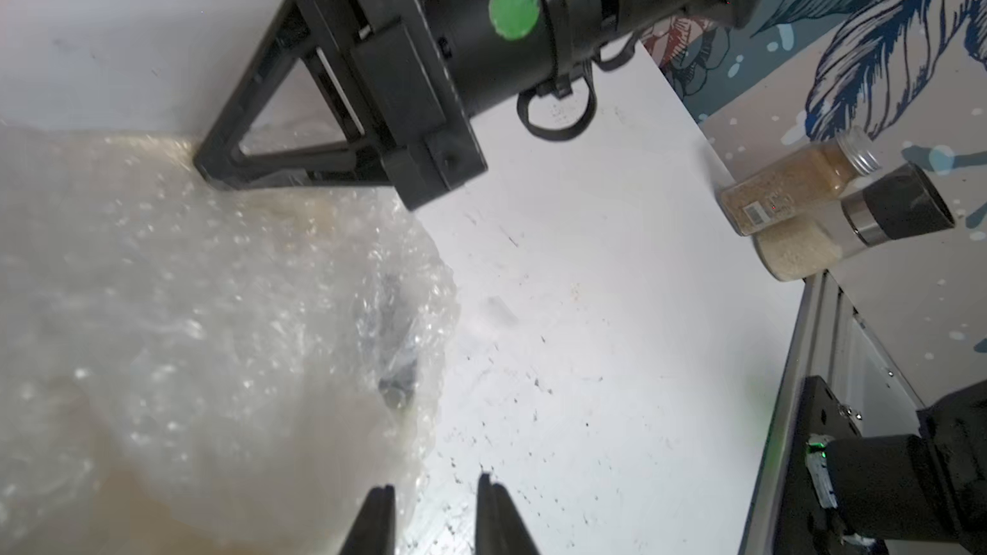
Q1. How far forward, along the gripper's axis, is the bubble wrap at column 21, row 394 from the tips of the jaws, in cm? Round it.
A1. Approximately 3 cm.

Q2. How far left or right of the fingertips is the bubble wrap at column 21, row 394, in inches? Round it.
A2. Something like 5 in left.

